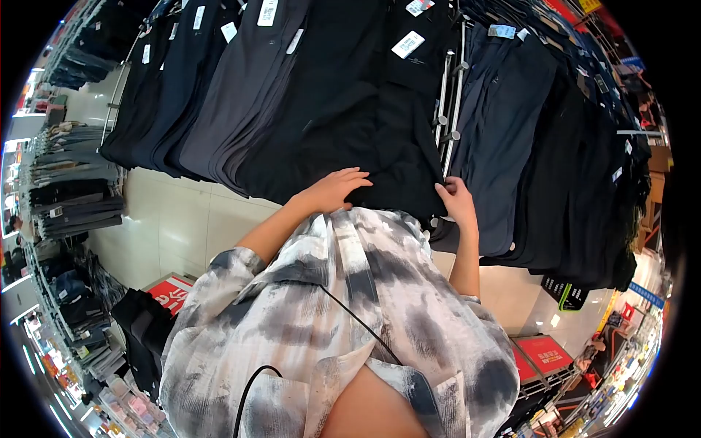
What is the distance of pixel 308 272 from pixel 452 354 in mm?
187

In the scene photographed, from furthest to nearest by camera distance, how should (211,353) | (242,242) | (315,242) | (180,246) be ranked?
(180,246), (242,242), (315,242), (211,353)

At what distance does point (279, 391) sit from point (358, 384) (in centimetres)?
6.6

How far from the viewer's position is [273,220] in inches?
15.72

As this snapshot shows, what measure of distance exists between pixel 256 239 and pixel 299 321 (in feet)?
0.758

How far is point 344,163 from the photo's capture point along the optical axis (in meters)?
0.521

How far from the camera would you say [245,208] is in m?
1.497

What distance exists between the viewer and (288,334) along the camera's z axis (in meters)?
0.182

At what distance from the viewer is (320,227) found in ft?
1.187

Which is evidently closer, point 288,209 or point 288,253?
point 288,253

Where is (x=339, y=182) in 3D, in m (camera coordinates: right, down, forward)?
(0.003, -0.086, 0.467)

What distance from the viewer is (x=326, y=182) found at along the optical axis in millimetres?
462

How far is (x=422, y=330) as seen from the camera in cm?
19.6

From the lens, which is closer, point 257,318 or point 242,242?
point 257,318

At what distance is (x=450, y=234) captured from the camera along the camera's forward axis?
21.38 inches

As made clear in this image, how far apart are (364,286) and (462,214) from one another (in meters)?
0.306

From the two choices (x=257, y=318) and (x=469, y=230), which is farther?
(x=469, y=230)

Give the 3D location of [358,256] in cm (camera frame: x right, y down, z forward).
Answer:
(2.7, 4.4, 29.9)

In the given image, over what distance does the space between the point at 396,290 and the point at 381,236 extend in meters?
0.132

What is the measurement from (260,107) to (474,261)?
0.699m

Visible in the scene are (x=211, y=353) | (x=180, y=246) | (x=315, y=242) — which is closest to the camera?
(x=211, y=353)

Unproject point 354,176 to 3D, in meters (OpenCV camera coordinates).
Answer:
(0.036, -0.106, 0.489)

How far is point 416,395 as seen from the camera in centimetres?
12.2
